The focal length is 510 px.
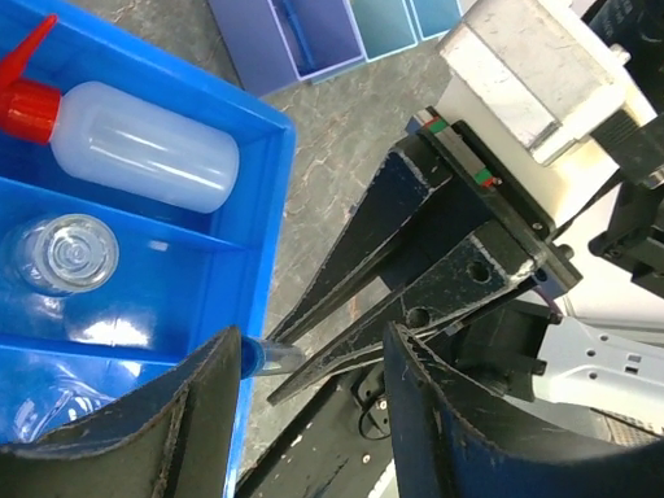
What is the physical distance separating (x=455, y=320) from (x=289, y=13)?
34.0cm

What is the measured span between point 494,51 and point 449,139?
0.174 feet

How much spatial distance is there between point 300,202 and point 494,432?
39.3cm

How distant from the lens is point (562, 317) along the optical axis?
0.431 m

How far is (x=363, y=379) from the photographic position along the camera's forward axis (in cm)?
49.1

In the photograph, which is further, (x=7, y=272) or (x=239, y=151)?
(x=239, y=151)

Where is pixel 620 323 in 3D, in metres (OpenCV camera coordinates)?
(0.398, 0.103, 0.705)

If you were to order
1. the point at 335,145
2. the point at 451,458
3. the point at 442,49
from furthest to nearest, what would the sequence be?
the point at 335,145
the point at 442,49
the point at 451,458

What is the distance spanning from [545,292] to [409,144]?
0.222 ft

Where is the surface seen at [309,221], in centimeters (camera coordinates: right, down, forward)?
(-2.1, -2.5, 46.2)

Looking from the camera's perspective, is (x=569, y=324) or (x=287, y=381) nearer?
(x=287, y=381)

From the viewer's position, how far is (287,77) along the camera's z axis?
1.230 ft

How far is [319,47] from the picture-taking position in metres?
0.427

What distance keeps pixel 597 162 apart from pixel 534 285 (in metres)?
0.048

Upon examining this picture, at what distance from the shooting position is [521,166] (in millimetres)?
168

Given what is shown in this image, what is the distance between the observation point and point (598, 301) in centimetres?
72.5

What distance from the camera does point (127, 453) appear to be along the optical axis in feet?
0.197

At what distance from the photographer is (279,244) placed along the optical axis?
1.441 feet

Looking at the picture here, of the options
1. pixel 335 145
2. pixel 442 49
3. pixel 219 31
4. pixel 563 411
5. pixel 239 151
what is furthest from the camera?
pixel 563 411

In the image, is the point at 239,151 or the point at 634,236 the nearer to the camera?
the point at 634,236

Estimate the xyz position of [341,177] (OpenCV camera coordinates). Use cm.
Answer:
(0.9, -6.8, 49.0)

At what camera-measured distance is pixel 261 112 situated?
33.0cm

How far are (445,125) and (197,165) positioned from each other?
0.195 m
